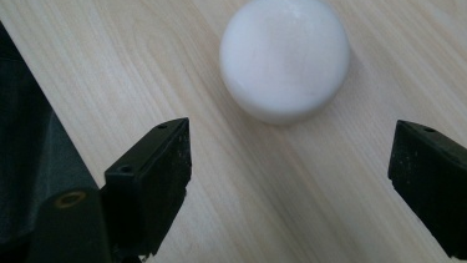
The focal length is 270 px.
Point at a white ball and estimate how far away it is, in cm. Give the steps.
Location: (284, 47)
Opposite edges: (229, 92), (338, 19)
Size in the image = √((338 - 229)² + (92 - 19)²) = 131 px
Actual size ≈ 6.4 cm
Distance from the camera = focal length · actual size / size in the image = 270 · 6.4 / 131 = 13.2 cm
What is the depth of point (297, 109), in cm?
12.6
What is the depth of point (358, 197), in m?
0.157
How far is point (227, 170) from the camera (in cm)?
15.9
